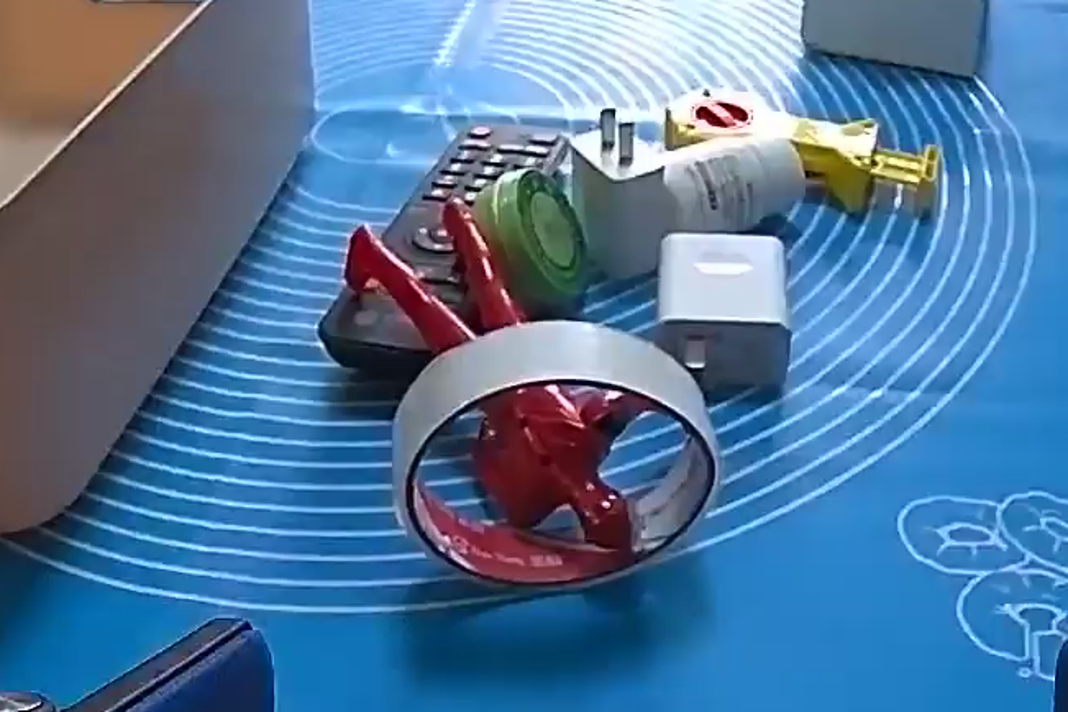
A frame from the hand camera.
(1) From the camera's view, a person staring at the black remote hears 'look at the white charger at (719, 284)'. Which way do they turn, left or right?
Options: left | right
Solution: right
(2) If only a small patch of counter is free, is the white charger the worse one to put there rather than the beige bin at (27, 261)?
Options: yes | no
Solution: no
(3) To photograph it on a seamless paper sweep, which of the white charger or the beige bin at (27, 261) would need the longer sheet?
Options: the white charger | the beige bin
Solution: the beige bin
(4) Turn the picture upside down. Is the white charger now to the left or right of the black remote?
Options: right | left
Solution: left
